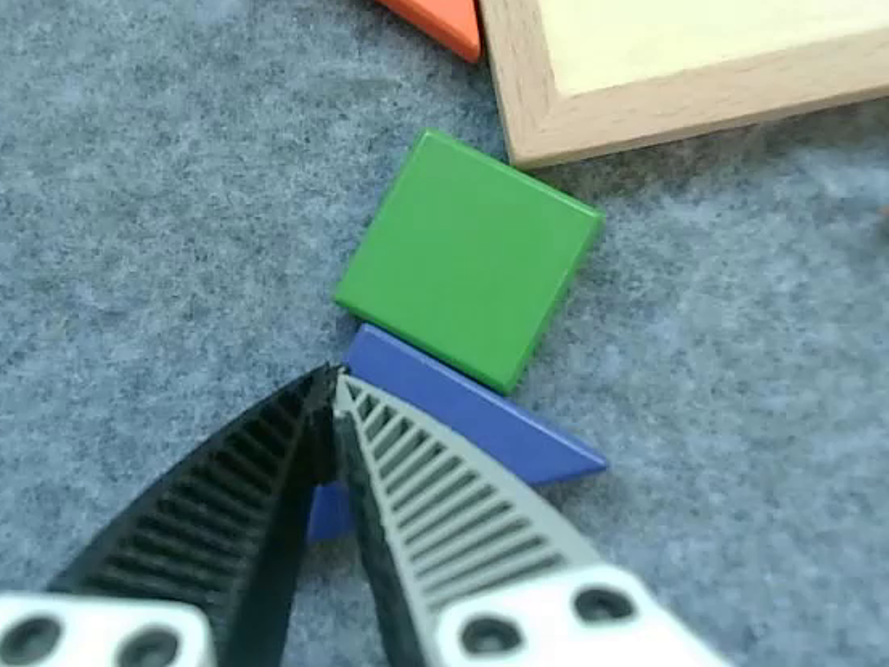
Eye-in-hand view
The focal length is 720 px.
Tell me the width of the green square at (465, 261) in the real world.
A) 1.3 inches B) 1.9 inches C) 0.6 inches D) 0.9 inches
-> A)
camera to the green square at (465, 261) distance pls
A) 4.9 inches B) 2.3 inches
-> A)
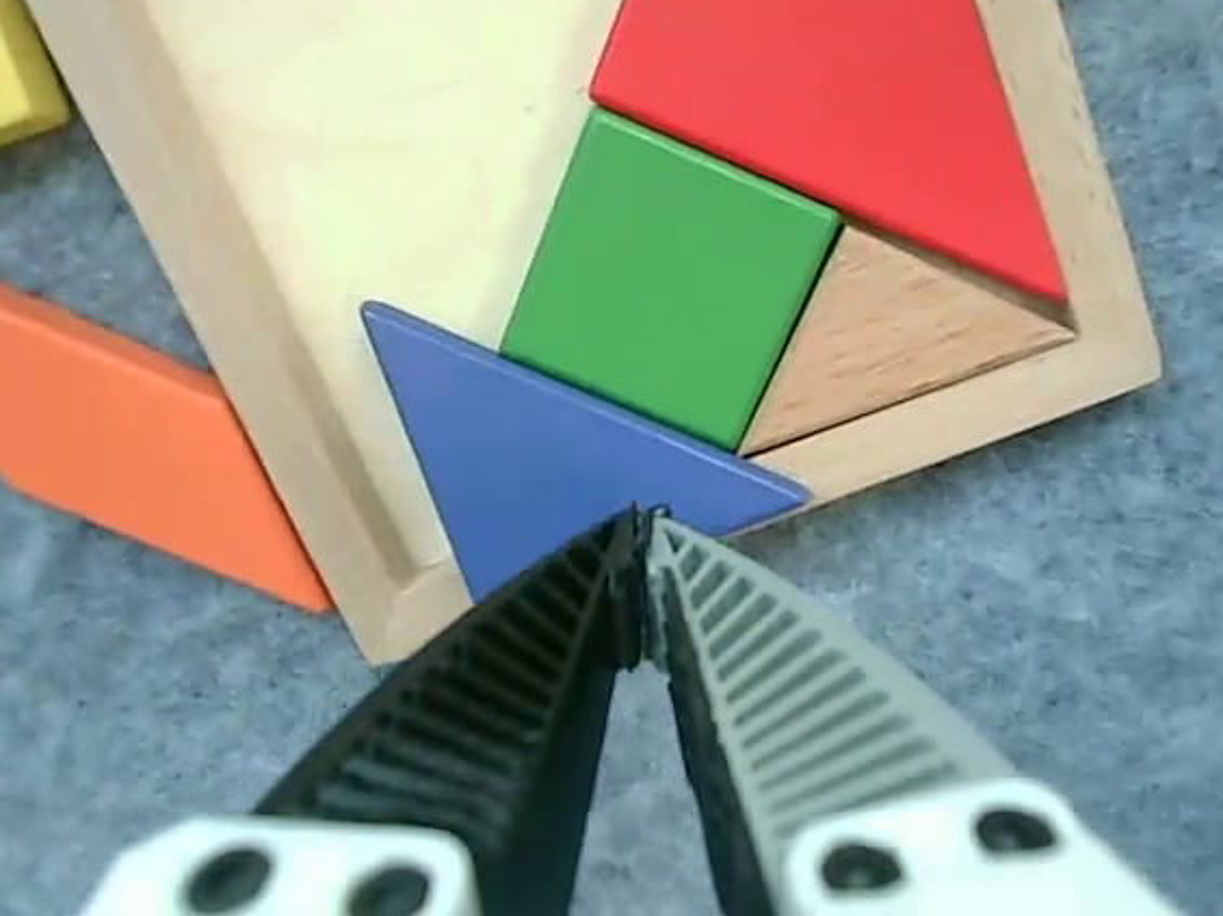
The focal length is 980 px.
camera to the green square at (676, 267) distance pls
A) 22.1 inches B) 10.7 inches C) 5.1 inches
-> C)
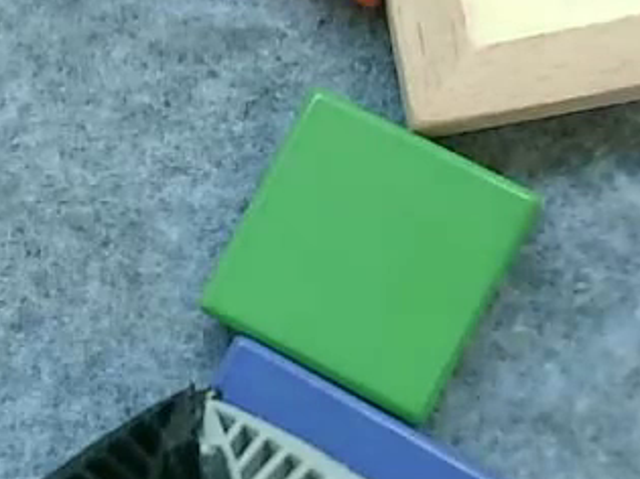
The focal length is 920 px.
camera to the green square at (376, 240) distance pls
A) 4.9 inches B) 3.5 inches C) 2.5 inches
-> A)
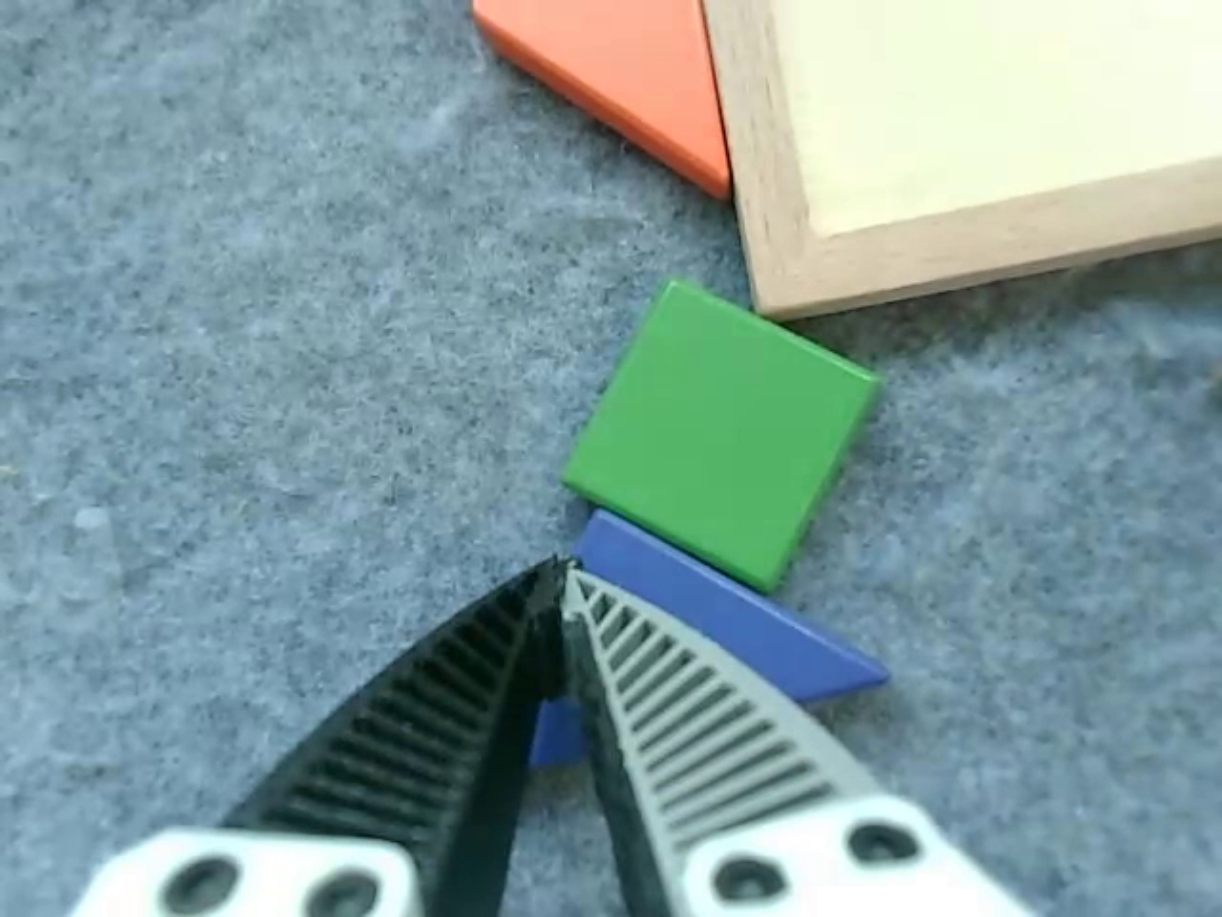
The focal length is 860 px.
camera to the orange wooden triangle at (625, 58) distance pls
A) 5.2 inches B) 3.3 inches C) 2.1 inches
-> A)
